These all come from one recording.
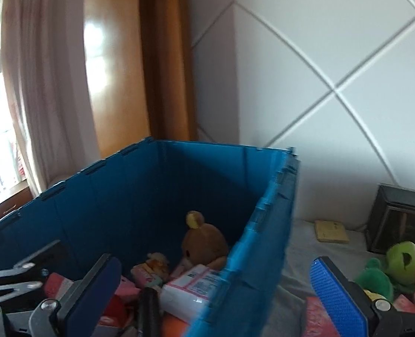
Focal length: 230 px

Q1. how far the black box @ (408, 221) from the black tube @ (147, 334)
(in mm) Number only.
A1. 665

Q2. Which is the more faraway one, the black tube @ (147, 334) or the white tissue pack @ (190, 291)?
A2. white tissue pack

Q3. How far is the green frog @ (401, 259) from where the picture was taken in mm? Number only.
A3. 373

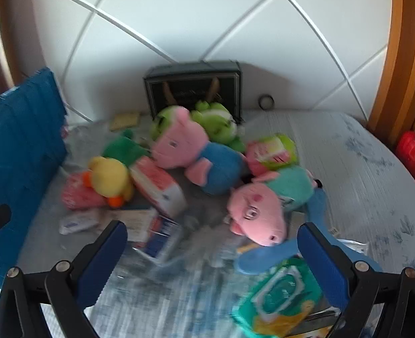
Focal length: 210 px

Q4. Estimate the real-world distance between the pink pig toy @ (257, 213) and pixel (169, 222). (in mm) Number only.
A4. 160

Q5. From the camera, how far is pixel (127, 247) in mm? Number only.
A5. 360

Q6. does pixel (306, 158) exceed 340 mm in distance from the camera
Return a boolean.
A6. true

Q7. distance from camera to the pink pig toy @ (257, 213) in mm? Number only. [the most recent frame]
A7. 323

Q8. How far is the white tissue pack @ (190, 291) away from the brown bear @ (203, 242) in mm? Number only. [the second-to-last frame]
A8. 161

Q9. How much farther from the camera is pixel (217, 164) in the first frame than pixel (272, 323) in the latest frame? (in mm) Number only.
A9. 352

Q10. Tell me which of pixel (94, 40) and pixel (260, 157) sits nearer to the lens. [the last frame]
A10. pixel (260, 157)

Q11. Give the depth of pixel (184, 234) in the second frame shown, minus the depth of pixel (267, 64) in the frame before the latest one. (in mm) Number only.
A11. -244

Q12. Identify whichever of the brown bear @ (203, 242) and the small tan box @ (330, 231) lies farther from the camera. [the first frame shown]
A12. small tan box

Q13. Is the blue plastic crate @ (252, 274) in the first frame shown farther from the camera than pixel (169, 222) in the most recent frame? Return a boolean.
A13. false

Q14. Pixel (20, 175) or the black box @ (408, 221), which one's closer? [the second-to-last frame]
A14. black box @ (408, 221)

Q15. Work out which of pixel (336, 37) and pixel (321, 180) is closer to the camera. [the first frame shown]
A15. pixel (336, 37)

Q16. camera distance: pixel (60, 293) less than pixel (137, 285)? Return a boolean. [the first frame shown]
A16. true

